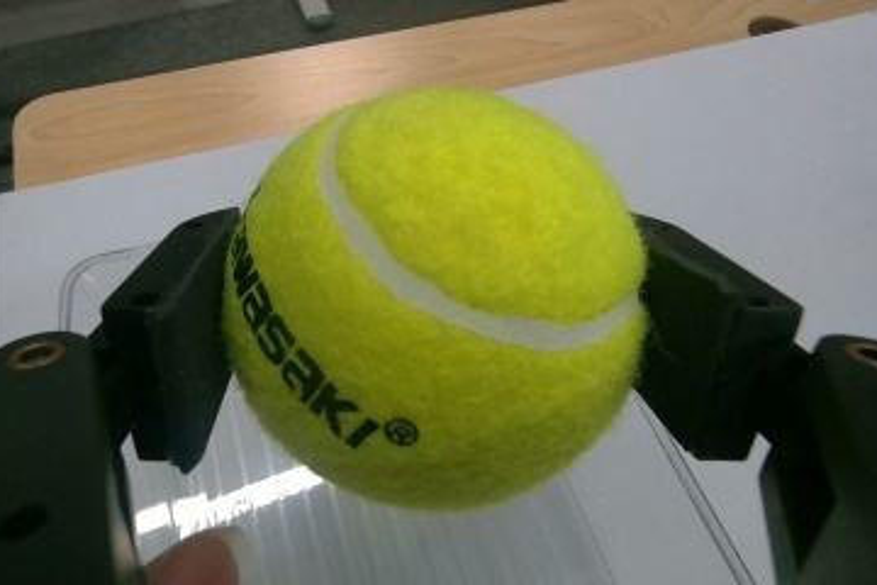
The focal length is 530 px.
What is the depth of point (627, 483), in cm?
21.2
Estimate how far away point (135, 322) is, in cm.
7.4
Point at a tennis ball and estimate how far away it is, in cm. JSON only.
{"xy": [434, 315], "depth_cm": 7.0}
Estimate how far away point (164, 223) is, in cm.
26.5
